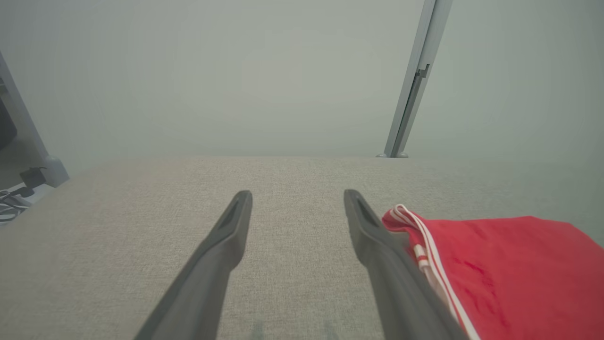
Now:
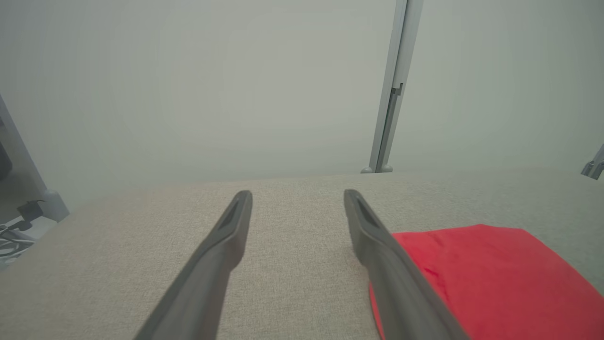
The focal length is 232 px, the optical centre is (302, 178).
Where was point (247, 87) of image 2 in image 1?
[262, 57]
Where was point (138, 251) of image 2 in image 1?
[138, 222]
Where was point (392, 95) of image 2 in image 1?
[416, 77]
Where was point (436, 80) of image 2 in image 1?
[464, 63]
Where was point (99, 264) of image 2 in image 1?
[95, 233]
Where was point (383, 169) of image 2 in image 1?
[399, 156]
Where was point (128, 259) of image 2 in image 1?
[127, 229]
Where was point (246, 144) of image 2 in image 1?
[256, 120]
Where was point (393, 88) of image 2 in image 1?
[419, 69]
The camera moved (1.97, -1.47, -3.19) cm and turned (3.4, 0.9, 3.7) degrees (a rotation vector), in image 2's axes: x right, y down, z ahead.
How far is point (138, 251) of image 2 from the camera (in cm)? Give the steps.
Match in image 1: (138, 222)
Lens distortion: small
With the camera's turn undone = (138, 222) rotated by (-3.4, -0.9, -3.7) degrees = (134, 248)
Shift in x = 134 - 138 = -4 px, too small to triangulate
Estimated depth: about 26.7 cm
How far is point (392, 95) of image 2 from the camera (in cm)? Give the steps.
Match in image 1: (416, 77)
Lens distortion: small
With the camera's turn undone = (416, 77) rotated by (-3.4, -0.9, -3.7) degrees = (403, 87)
Shift in x = 403 - 392 = 11 px
Pixels from centre = 403 - 302 = 101 px
Depth = (focal length * move right - pixels from centre * move ahead) / shift = (232 * 1.97 - 101 * (-3.19)) / 11 = (457.04 - (-322.19)) / 11 = 779.23 / 11 = 70.8 cm
